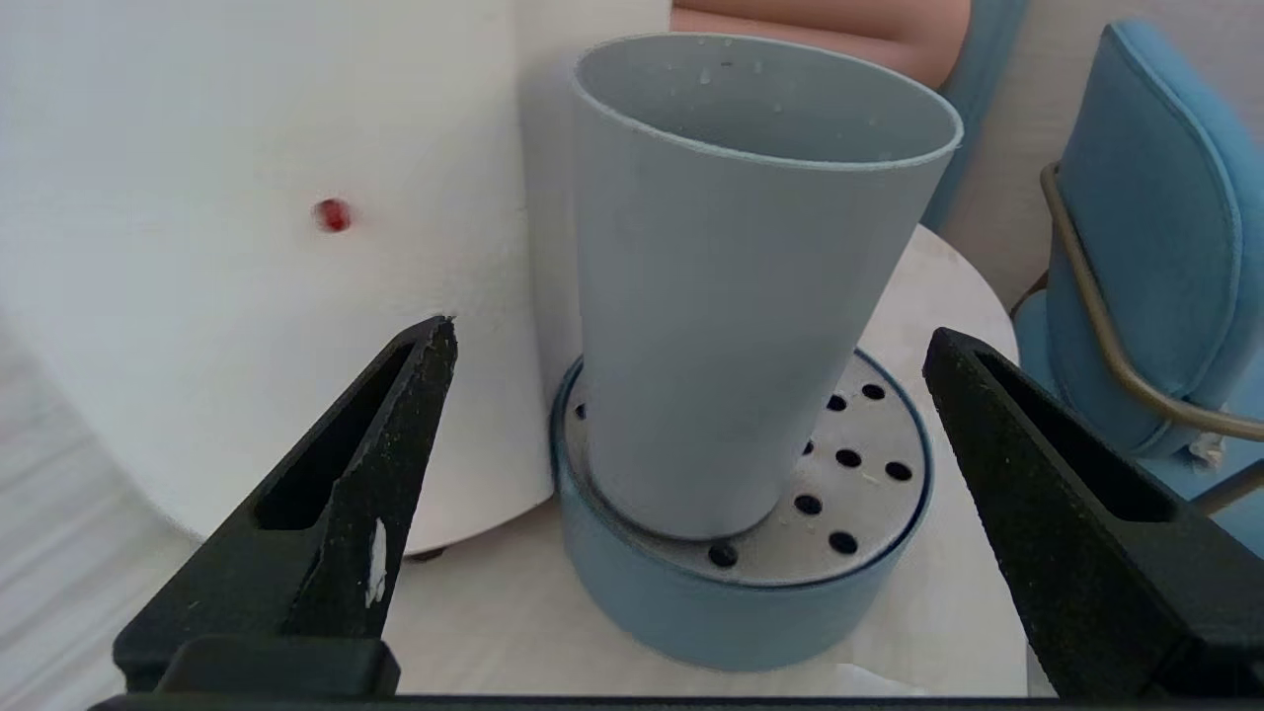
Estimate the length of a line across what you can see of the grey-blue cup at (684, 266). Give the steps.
Physical size ≈ 12.1 cm
Edges: (589, 455), (797, 45)
Size in the image = √((797 - 589)² + (455 - 45)²) = 460 px
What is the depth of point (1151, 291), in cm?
60.8
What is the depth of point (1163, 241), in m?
0.592
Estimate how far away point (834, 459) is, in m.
0.211
